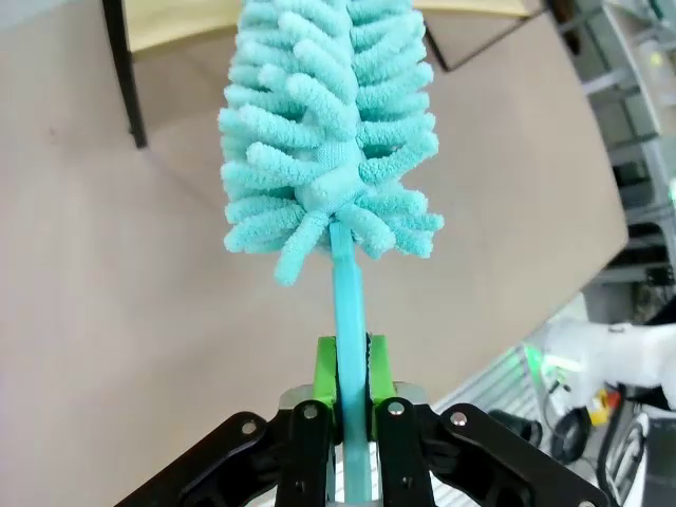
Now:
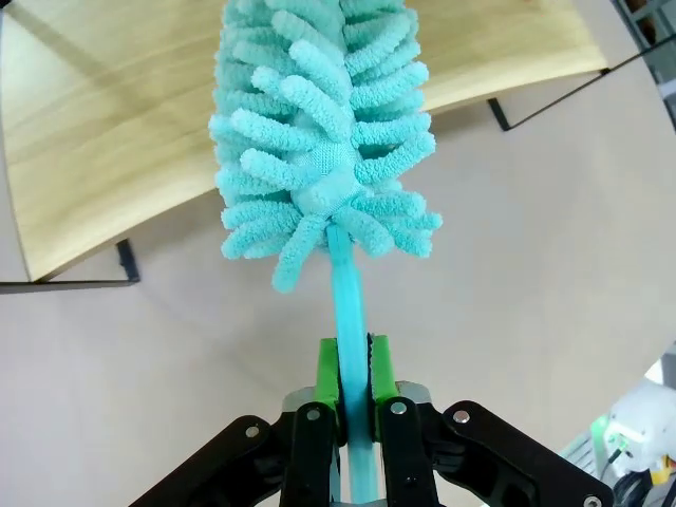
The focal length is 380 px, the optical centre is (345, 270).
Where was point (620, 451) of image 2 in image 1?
[558, 383]
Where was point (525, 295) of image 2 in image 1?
[467, 203]
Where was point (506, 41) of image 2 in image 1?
out of view
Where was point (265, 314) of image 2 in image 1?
hidden
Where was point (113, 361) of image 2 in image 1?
[107, 221]
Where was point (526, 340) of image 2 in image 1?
[470, 241]
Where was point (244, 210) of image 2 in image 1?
moved
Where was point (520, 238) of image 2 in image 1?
[462, 157]
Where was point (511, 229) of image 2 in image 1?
[455, 149]
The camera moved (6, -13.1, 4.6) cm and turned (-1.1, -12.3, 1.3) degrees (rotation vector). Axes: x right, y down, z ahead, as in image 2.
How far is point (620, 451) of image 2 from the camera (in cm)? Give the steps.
In image 1: (558, 383)
Lens distortion: too large to triangulate
Estimated depth ≈ 52.9 cm
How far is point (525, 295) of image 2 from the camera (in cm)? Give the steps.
In image 1: (467, 203)
Lens distortion: too large to triangulate
Estimated depth ≈ 39.1 cm
